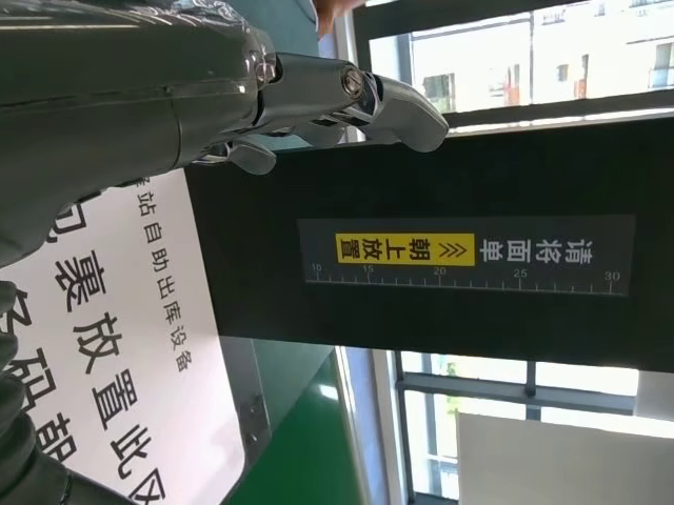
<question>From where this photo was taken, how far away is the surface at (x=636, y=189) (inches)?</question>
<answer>About 9.1 inches.</answer>
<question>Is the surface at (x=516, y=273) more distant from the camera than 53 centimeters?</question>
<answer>no</answer>
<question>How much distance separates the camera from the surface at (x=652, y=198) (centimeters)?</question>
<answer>I'd estimate 23.0 centimeters.</answer>
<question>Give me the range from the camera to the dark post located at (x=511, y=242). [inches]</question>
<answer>Approximately 10.2 inches.</answer>
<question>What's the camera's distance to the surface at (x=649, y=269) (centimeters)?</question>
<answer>24.0 centimeters or so.</answer>
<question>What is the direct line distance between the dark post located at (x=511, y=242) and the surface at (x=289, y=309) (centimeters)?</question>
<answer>Somewhere around 15.8 centimeters.</answer>
